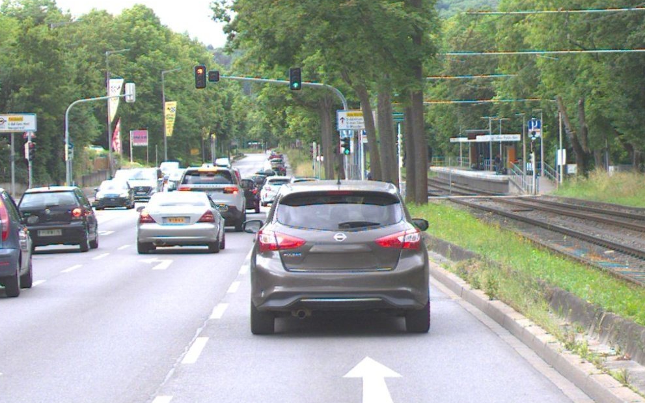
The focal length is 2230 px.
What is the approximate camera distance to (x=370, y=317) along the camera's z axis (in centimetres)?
2160

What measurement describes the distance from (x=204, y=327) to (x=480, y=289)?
265 inches

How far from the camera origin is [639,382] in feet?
49.4

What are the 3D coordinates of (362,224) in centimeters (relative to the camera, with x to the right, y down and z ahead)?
(38, 21, 2099)

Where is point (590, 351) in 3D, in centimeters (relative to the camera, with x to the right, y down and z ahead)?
(215, 120, 1788)

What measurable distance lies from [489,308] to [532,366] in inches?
318

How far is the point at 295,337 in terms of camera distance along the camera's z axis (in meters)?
21.4

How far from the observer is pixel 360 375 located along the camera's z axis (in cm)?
1754

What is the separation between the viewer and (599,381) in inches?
629

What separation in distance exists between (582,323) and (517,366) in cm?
283

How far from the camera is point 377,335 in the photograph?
71.6 feet

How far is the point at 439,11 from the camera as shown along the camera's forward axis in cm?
6436

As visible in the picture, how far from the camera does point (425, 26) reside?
209ft

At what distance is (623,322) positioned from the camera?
18.8 meters

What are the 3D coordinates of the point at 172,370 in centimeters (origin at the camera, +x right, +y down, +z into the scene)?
(-122, 137, 1825)

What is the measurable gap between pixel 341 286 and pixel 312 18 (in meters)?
43.4
